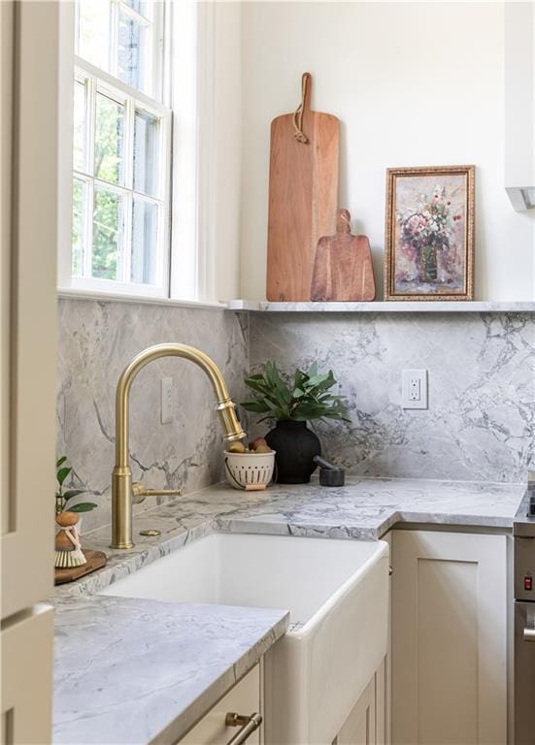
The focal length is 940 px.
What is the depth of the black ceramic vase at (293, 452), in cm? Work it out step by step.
Edge pixels: (292, 419), (292, 484)
True span across the view ≈ 18.4 cm
Apparent span = 484 - 419 = 65 px
Distance = focal length * true span / apparent span = 940 * 18.4 / 65 = 266.1 cm
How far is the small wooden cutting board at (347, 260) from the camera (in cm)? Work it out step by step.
Edge pixels: (343, 208), (343, 302)
True span across the view ≈ 27.6 cm
Apparent span = 302 - 208 = 94 px
Distance = focal length * true span / apparent span = 940 * 27.6 / 94 = 276.0 cm
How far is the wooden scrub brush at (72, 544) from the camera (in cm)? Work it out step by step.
Edge pixels: (69, 511), (69, 569)
True span across the view ≈ 9.9 cm
Apparent span = 569 - 511 = 58 px
Distance = focal length * true span / apparent span = 940 * 9.9 / 58 = 160.4 cm
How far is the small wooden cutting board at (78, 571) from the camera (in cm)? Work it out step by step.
Edge pixels: (53, 579), (105, 555)
True span across the view ≈ 9.9 cm
Apparent span = sqrt((105 - 53)^2 + (579 - 555)^2) = 57 px
Distance = focal length * true span / apparent span = 940 * 9.9 / 57 = 163.3 cm
